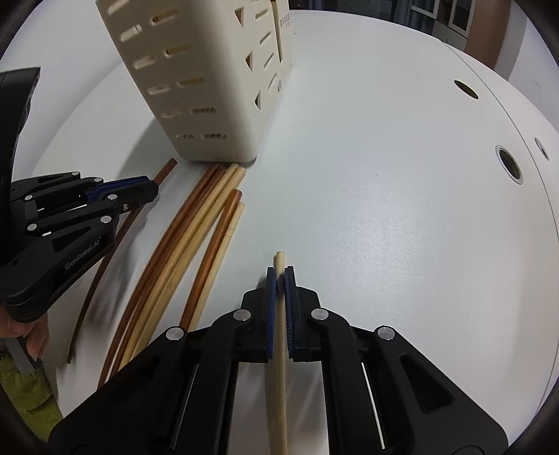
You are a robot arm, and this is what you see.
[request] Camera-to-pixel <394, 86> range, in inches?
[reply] approximately 8.4 in
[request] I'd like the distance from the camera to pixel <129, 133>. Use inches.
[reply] approximately 8.7 in
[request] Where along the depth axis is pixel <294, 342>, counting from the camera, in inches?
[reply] approximately 2.8 in
